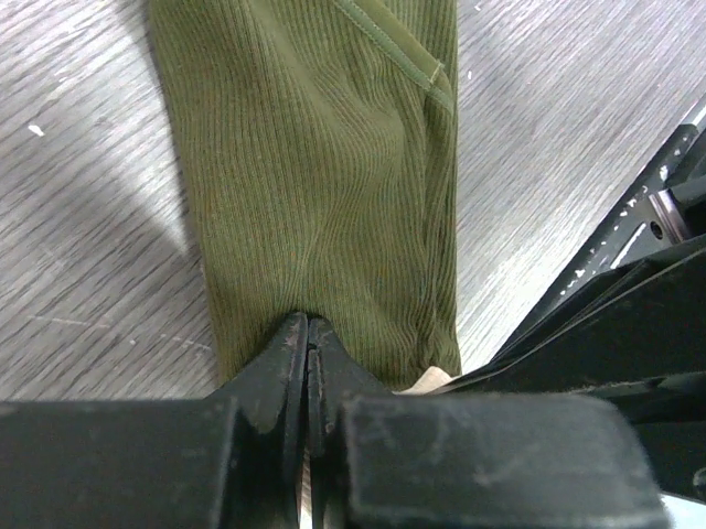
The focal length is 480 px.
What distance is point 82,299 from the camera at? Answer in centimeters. 11.6
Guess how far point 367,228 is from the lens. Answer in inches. 5.9
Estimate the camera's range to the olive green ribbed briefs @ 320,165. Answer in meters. 0.134
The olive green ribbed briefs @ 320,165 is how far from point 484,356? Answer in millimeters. 123
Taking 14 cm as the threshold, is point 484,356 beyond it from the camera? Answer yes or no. Yes.
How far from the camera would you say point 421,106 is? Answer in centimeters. 15.6
